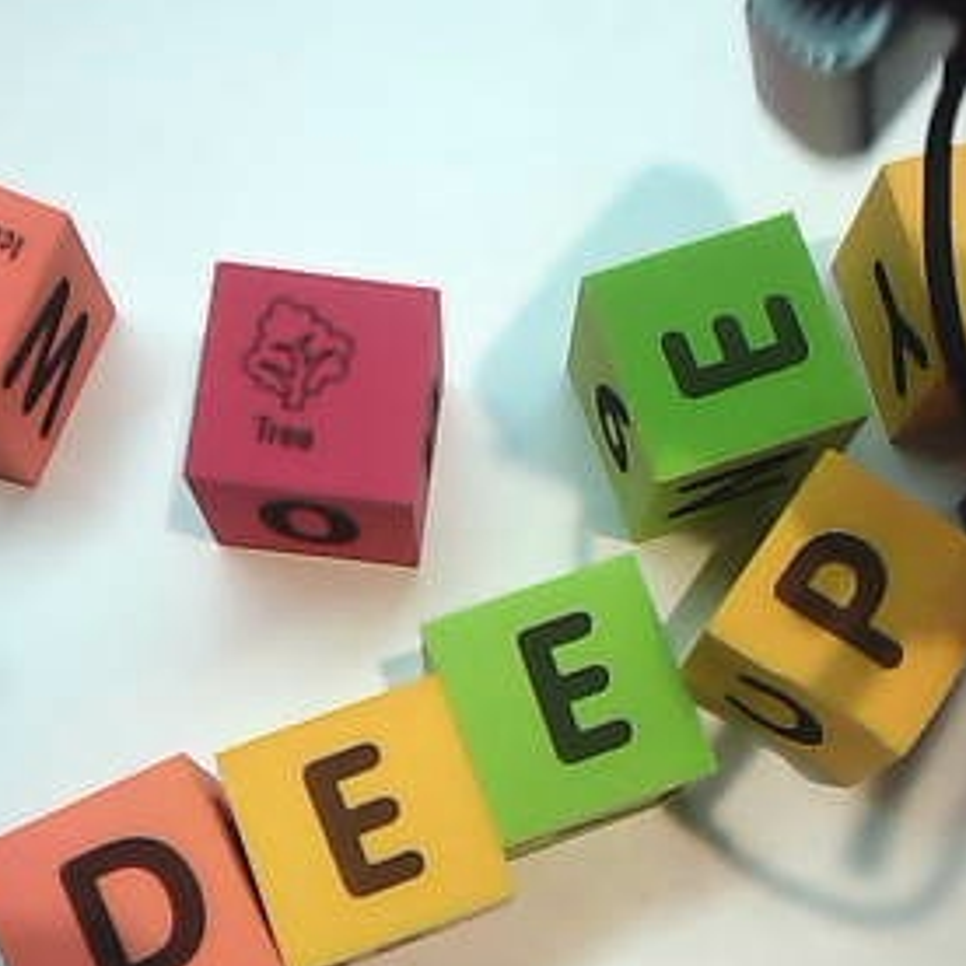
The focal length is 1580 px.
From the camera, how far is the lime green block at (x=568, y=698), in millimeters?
Roughly 336 mm
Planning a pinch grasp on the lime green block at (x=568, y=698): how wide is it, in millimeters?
Roughly 48 mm
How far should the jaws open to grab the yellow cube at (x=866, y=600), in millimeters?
Roughly 49 mm
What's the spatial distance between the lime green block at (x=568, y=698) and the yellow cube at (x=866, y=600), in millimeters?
Roughly 67 mm
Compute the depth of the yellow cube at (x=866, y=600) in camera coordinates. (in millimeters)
Roughly 339 mm
